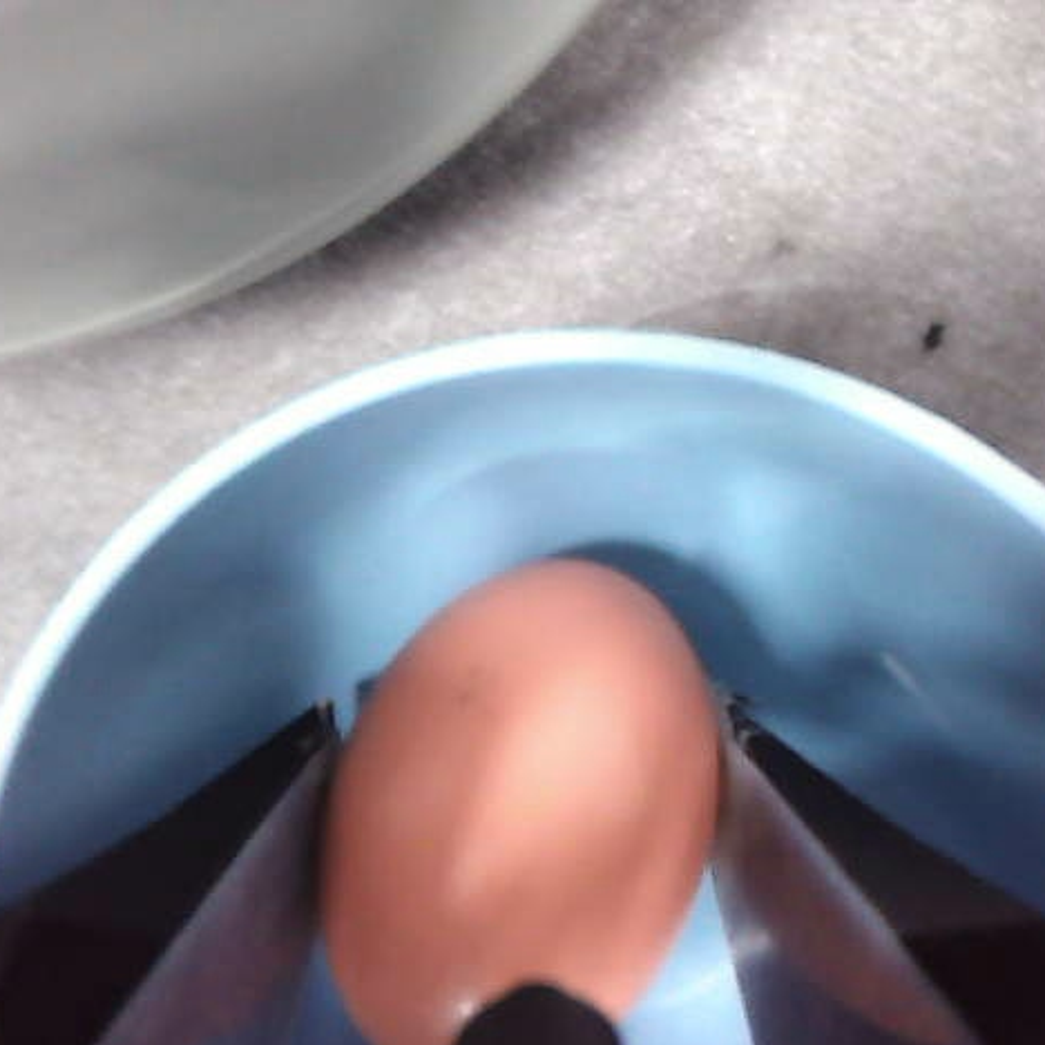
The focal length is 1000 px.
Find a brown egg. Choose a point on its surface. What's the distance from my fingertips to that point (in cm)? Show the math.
Where the fingertips would meet: pixel (521, 726), depth ≈ 13.4 cm
Brown egg: pixel (521, 813), depth ≈ 9.8 cm
Forward = object depth − fingertip depth = 9.8 − 13.4 = -3.6 cm
Right of the fingertips ≈ 0.0 cm
Down from the fingertips ≈ 0.1 cm
Total distance = √(forward² + right² + down²) = √((-3.6)² + 0.0² + 0.1²) = 3.6 cm
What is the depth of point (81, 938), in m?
0.07
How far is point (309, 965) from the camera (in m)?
0.12
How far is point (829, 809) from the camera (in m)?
0.10
